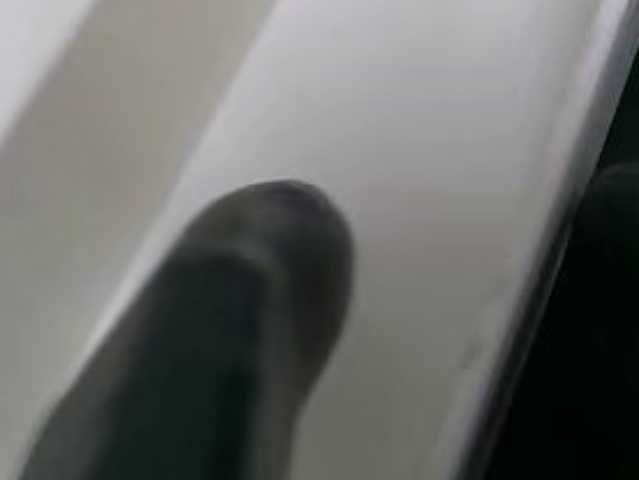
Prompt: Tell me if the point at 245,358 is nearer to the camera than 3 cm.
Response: Nope

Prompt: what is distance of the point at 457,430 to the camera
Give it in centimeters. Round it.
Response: 8 cm or so.

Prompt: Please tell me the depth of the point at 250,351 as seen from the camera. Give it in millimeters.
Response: Approximately 65 mm.

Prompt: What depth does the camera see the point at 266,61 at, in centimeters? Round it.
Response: I'd say 16 cm.

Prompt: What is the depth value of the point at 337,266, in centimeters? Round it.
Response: 9 cm or so.

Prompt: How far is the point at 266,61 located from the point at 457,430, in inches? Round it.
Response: Roughly 4 in in a straight line.

